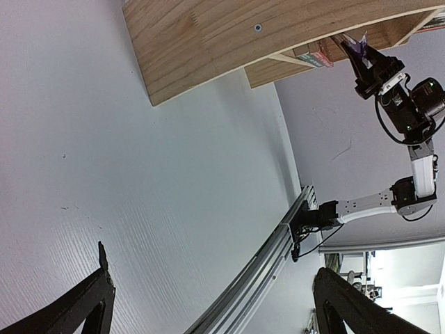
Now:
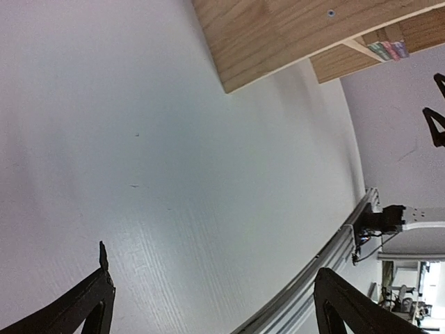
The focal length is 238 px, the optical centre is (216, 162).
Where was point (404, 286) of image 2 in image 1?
[351, 272]
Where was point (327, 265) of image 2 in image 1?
[267, 264]
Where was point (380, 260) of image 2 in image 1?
[322, 253]
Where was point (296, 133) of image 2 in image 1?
[226, 140]
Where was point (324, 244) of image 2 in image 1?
[261, 245]
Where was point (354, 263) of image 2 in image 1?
[295, 259]
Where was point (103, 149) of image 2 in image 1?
[32, 174]
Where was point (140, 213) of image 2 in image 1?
[72, 235]
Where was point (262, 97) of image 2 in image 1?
[190, 106]
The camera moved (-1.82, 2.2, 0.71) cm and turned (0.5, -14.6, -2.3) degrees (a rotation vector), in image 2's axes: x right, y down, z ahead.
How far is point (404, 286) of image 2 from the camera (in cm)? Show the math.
In image 1: (351, 272)
Lens distortion: too large to triangulate
Estimated depth ~ 279.9 cm
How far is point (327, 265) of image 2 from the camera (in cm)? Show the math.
In image 1: (267, 264)
Lens distortion: too large to triangulate
Estimated depth ~ 50.1 cm
